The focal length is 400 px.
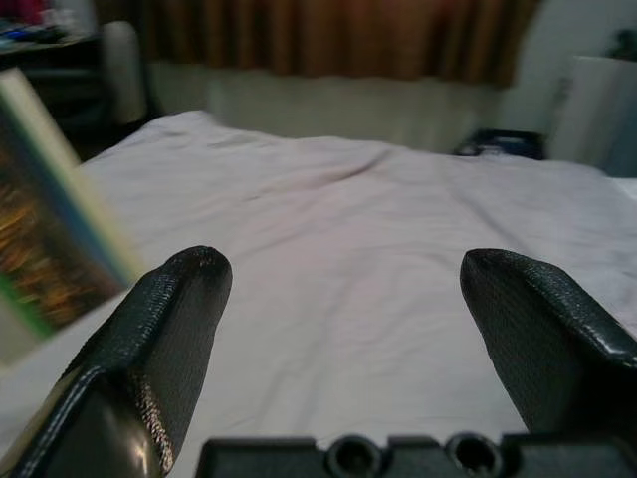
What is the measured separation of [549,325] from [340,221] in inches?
28.84

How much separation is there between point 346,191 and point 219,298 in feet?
2.678

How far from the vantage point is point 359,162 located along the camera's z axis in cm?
103.0

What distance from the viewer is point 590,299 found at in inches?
2.82

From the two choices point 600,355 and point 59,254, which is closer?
point 600,355

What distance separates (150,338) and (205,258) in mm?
29

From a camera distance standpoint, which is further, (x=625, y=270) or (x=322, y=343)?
(x=625, y=270)

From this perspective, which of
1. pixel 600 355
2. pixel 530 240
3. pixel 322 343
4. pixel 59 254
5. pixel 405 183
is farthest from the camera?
pixel 405 183

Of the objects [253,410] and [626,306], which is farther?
[626,306]

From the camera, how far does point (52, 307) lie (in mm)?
351

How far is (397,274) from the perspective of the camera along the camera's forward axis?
0.654 metres

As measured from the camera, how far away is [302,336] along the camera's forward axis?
20.56 inches

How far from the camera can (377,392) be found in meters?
0.458

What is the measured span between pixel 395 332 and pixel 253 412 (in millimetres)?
217

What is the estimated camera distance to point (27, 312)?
33.9 cm

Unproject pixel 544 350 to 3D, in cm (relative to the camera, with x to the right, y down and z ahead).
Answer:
(4.0, 2.0, 7.1)

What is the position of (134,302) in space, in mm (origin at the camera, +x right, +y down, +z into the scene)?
(-32, 11, 71)

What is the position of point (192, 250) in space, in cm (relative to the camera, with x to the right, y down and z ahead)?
(-2.9, 0.3, 9.4)

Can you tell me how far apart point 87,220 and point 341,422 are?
319 mm

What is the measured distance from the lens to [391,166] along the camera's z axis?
40.76 inches

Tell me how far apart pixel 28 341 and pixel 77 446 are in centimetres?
35.9

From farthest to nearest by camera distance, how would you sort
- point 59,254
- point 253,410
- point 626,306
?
point 626,306
point 253,410
point 59,254

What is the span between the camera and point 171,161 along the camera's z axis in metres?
0.964
